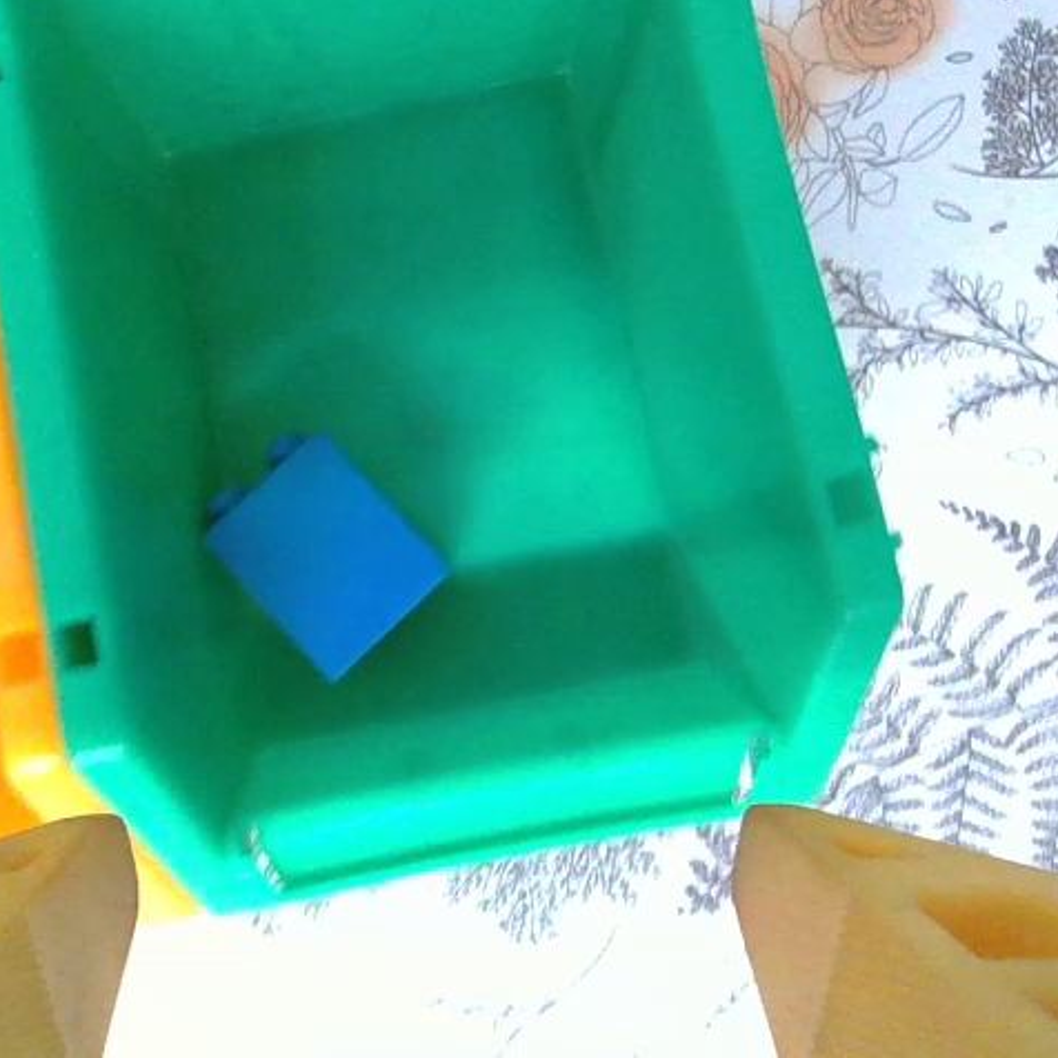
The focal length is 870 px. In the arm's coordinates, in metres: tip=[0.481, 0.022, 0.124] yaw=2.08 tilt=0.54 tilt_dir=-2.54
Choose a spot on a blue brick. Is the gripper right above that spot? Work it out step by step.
Blue brick: at (325, 554)
Going straight down, the gripper lands at: (453, 752)
Offset right in the picture ≈ -0.024 m
Offset up in the picture ≈ 0.037 m
Picture right, in the arm's axes = (cos(yaw), sin(yaw)) = (cos(2.08), sin(2.08)) = (-0.487, 0.873)
Picture up, in the arm's axes = (-sin(yaw), cos(yaw)) = (-0.873, -0.487)
Move = offset right × picture right + offset up × picture up = -0.024 × (-0.487, 0.873) + 0.037 × (-0.873, -0.487) = (-0.021, -0.039) m
Target = tip + move = (0.481, 0.022) + (-0.021, -0.039) = (0.460, -0.017) m
Length of the move = √((-0.021)² + (-0.039)²) = 0.044 m
Lined up (within 0.02 m)? 0.044 ≥ 0.02, so no
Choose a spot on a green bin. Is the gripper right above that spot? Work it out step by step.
Green bin: at (721, 325)
Going straight down, the gripper lands at: (453, 752)
Offset right in the picture ≈ 0.046 m
Offset up in the picture ≈ 0.072 m
Picture right, in the arm's axes = (cos(yaw), sin(yaw)) = (cos(2.08), sin(2.08)) = (-0.487, 0.873)
Picture up, in the arm's axes = (-sin(yaw), cos(yaw)) = (-0.873, -0.487)
Move = offset right × picture right + offset up × picture up = 0.046 × (-0.487, 0.873) + 0.072 × (-0.873, -0.487) = (-0.085, 0.005) m
Target = tip + move = (0.481, 0.022) + (-0.085, 0.005) = (0.396, 0.027) m
Length of the move = √((-0.085)² + 0.005²) = 0.085 m
Lined up (within 0.02 m)? 0.085 ≥ 0.02, so no
